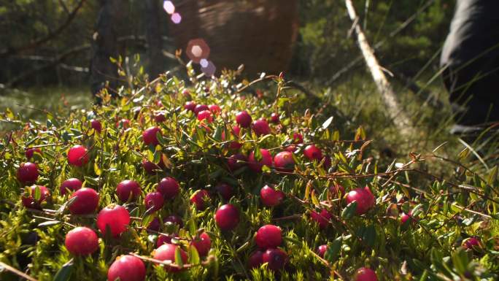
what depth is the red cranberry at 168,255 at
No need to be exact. Close to 21 centimeters.
